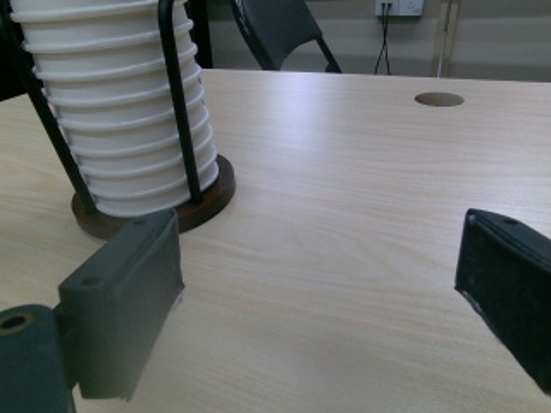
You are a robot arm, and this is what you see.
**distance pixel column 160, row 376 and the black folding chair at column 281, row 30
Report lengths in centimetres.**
85.1 centimetres

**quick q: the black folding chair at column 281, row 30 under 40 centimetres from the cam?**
nope

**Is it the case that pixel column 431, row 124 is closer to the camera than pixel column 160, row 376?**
nope

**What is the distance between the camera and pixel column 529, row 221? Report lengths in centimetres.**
20.6 centimetres

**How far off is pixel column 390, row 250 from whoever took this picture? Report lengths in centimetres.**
19.6 centimetres

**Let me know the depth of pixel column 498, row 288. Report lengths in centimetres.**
8.3 centimetres

